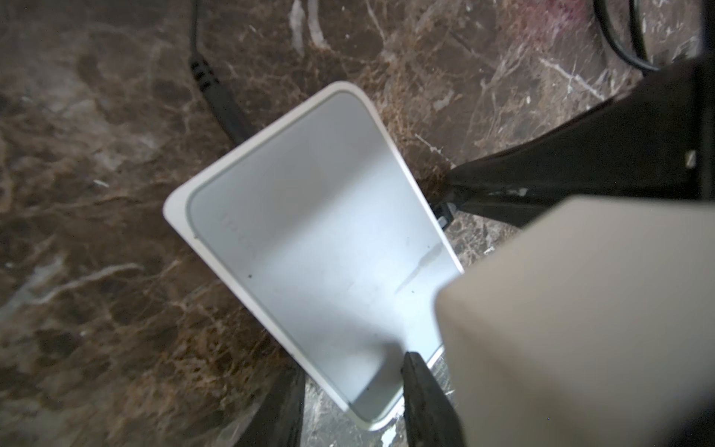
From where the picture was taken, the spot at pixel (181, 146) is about 8.4 cm away.
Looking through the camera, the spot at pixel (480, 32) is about 13.5 cm away.
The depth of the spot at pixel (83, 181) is 7.4 cm.
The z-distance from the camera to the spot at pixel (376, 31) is 11.1 cm.
